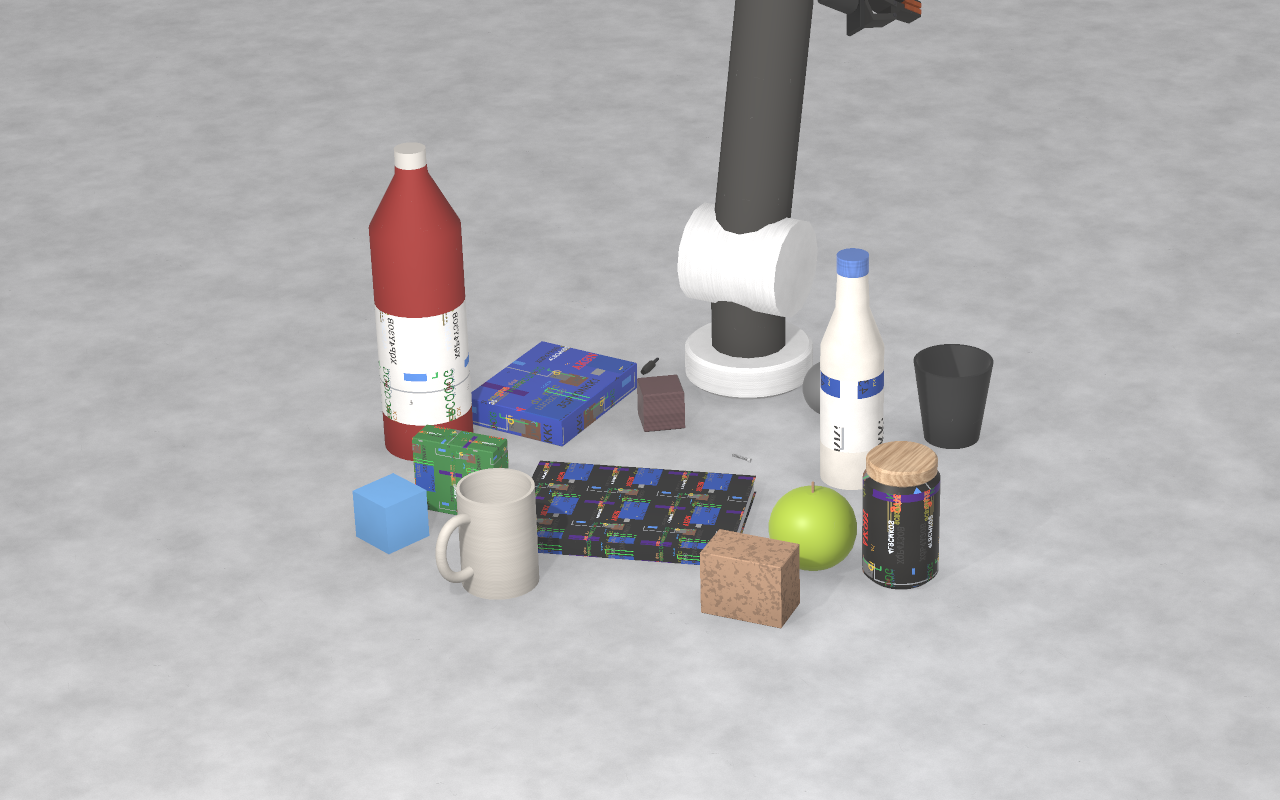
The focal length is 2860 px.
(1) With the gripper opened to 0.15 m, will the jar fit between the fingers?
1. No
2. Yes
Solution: 2. Yes
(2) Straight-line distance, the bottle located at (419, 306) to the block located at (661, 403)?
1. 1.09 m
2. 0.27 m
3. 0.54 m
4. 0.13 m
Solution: 2. 0.27 m
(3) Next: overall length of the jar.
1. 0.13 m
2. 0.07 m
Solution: 1. 0.13 m
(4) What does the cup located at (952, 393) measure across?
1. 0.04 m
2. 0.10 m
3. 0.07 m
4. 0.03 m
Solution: 3. 0.07 m
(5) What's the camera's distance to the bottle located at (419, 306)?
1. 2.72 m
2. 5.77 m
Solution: 1. 2.72 m
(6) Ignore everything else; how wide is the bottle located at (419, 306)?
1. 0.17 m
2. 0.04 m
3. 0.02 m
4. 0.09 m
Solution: 4. 0.09 m
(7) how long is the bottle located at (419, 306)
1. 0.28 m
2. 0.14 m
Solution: 1. 0.28 m
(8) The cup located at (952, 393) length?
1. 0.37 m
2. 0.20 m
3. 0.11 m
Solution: 3. 0.11 m
